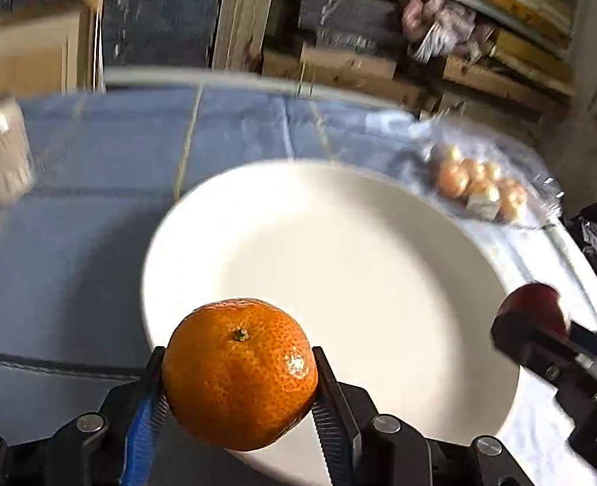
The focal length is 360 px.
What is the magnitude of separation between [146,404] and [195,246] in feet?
0.508

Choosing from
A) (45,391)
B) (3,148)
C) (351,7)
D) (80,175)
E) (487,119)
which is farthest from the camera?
(487,119)

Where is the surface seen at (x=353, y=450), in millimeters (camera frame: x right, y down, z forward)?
(14, 46, 71)

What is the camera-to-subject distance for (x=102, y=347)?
7.06 inches

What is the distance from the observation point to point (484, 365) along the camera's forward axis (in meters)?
0.213

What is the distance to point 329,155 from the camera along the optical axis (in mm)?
397

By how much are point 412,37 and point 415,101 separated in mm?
276

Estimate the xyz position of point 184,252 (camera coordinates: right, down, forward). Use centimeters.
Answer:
(-7.1, 0.5, 21.6)

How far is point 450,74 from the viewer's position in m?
1.070

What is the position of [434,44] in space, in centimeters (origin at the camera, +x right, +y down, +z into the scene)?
(48.4, -66.3, 101.5)

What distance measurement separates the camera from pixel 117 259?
22.8 centimetres

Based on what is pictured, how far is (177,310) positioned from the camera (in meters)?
0.186

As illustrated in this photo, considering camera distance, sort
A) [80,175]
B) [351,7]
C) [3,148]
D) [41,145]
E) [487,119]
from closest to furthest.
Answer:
[3,148], [80,175], [41,145], [351,7], [487,119]

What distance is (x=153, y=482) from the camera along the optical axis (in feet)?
0.442

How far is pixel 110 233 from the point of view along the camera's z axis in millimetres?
243

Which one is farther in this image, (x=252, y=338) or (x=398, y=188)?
(x=398, y=188)

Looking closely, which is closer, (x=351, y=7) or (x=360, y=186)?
(x=360, y=186)

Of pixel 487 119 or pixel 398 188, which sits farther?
pixel 487 119

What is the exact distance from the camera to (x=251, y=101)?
1.502ft

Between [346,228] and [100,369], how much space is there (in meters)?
0.212

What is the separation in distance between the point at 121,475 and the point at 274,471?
0.088 m

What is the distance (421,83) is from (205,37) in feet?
2.648

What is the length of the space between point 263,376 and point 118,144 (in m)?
0.337
